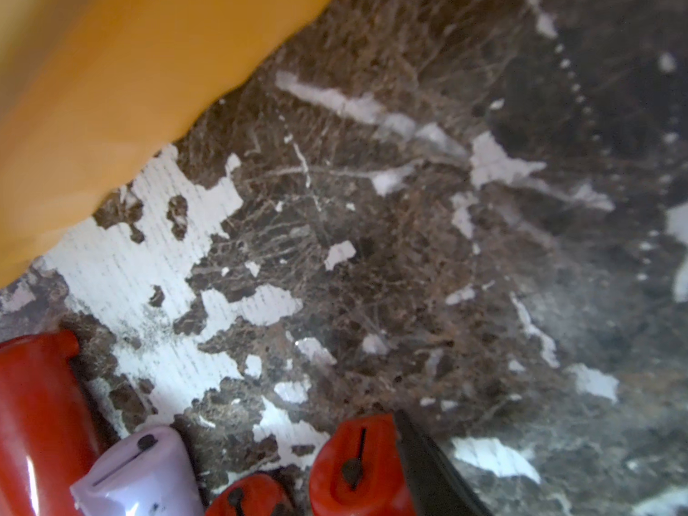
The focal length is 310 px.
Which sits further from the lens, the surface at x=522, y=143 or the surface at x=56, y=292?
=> surface at x=56, y=292
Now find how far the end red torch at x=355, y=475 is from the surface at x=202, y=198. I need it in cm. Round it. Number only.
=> 9
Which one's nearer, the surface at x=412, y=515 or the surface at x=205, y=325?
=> surface at x=412, y=515
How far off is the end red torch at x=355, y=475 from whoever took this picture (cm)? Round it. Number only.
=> 8
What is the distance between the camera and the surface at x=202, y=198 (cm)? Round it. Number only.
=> 10
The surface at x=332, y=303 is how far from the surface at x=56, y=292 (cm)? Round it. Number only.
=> 12
